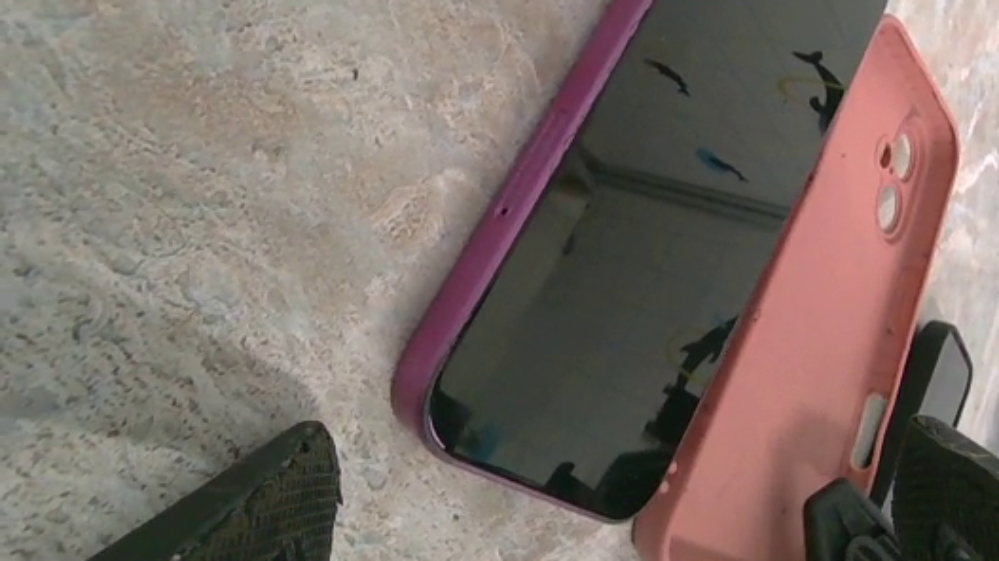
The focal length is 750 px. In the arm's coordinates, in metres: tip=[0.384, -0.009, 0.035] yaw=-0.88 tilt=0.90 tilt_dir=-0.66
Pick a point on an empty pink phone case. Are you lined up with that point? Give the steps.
Empty pink phone case: at (816, 374)
Spot straight below the gripper: (495, 401)
Offset right in the image ≈ 0.111 m
Offset up in the image ≈ -0.045 m, after correcting for the viewing angle (in raw pixels, the point is above the landing spot)
Image right, in the arm's axes = (cos(yaw), sin(yaw)) = (cos(-0.88), sin(-0.88)) = (0.637, -0.771)
Image up, in the arm's axes = (-sin(yaw), cos(yaw)) = (0.771, 0.637)
Move = offset right × image right + offset up × image up = 0.111 × (0.637, -0.771) + (-0.045) × (0.771, 0.637) = (0.036, -0.114) m
Target = tip + move = (0.384, -0.009) + (0.036, -0.114) = (0.420, -0.123) m
Distance to move = √(0.036² + (-0.114)²) = 0.120 m
Lined up (within 0.02 m)? 0.120 ≥ 0.02, so no
